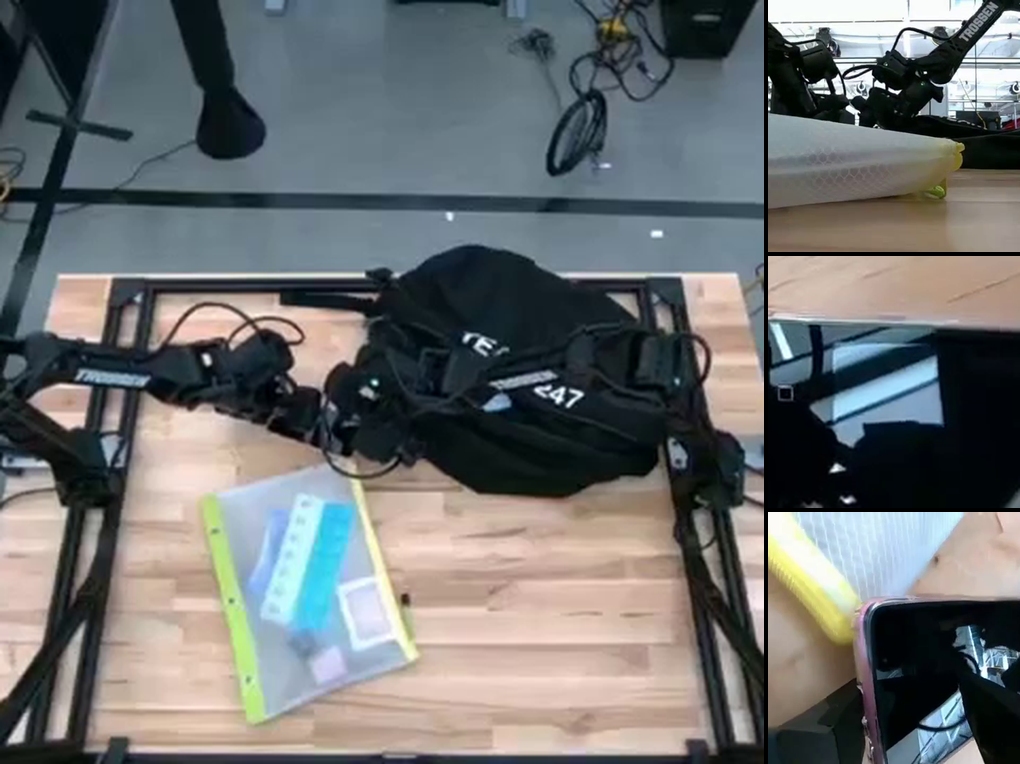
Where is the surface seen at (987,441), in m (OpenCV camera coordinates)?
(0.020, 0.013, 0.123)

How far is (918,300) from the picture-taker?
0.116 metres

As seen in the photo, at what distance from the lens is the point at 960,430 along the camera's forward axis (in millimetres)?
120

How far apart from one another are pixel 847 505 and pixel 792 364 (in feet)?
0.101

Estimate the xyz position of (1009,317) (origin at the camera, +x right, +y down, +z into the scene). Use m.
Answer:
(0.026, -0.015, 0.126)

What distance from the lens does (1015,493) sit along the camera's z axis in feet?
0.418

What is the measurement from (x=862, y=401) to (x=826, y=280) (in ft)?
0.083

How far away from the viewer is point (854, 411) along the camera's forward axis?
109mm

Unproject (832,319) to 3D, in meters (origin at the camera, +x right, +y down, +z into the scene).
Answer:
(-0.012, -0.013, 0.107)

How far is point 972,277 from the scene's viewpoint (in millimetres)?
122

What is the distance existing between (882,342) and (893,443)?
21 mm

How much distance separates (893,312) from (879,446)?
28 mm

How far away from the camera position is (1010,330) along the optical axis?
0.126 metres

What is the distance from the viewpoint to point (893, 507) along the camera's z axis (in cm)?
11.5

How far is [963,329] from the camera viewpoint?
12.0 centimetres

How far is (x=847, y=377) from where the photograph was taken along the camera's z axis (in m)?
0.108

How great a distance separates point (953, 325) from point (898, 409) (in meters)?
0.022
